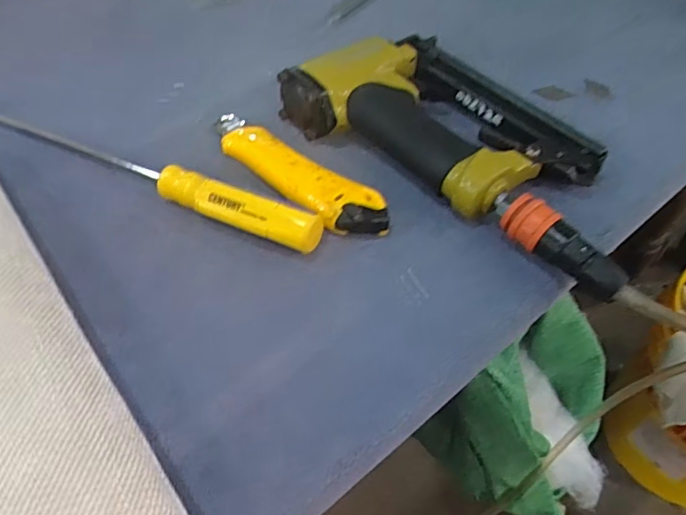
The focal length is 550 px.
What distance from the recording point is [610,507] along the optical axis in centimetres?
97.3

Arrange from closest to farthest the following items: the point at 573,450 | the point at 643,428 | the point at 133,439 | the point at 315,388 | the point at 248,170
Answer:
the point at 133,439, the point at 315,388, the point at 248,170, the point at 573,450, the point at 643,428

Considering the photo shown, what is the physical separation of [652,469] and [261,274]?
3.108 ft

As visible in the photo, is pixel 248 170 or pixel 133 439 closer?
pixel 133 439

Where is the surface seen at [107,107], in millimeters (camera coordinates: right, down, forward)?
(-190, -121, 444)

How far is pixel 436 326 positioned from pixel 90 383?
180mm

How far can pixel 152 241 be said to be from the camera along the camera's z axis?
34.6 cm

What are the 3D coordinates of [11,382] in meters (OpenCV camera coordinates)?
(-0.135, 0.051, 0.225)

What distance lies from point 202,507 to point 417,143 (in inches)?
10.53

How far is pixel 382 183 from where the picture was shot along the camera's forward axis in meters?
0.376

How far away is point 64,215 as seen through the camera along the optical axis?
358 millimetres

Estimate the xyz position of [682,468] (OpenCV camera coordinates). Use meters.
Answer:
(0.556, 0.345, 0.900)

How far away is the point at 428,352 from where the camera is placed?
0.305 metres

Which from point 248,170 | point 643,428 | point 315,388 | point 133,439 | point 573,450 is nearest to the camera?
point 133,439

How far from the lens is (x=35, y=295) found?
26.3 cm

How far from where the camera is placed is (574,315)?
50.6 cm

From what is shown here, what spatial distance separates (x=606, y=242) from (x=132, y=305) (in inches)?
11.60

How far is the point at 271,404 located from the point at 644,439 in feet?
2.985

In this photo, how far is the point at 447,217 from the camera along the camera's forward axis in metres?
0.354

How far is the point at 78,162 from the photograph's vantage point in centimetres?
39.3

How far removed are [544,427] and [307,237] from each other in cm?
36.7

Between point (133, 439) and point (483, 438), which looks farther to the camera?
point (483, 438)

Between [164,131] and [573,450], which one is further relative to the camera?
[573,450]
